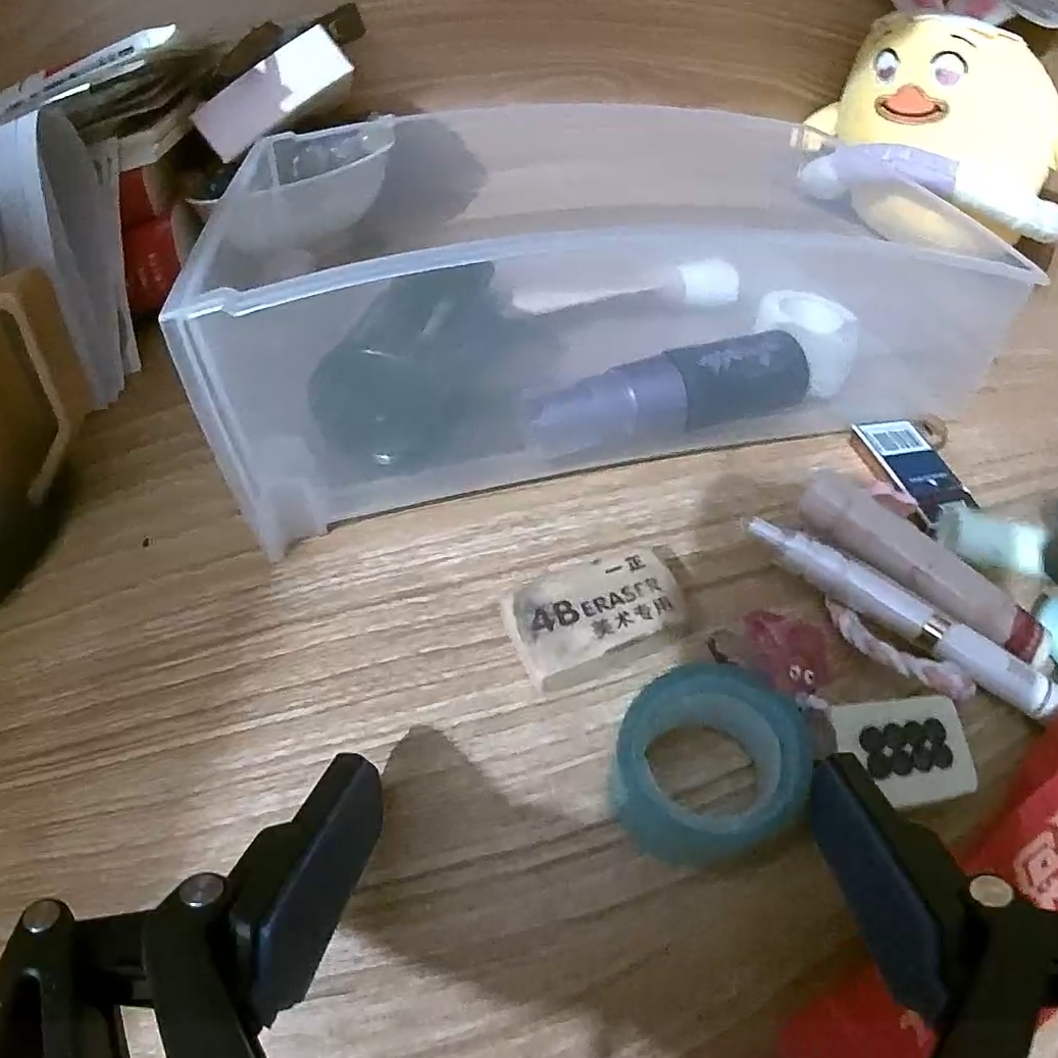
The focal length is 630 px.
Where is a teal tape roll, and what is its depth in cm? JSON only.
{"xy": [710, 765], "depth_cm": 13.3}
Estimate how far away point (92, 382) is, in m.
0.174
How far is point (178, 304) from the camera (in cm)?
9.2
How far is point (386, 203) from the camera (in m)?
0.217
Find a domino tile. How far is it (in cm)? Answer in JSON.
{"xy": [904, 753], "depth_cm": 11.9}
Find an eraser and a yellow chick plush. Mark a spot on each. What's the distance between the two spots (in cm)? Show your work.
Eraser: pixel (598, 617), depth ≈ 14.0 cm
Yellow chick plush: pixel (945, 151), depth ≈ 24.2 cm
Gap in the image plane ≈ 31.6 cm
Depth gap = 24.2 − 14.0 = 10.2 cm
Total distance = √(gap in the image plane² + depth gap²) = √(31.6² + 10.2²) = 33.2 cm
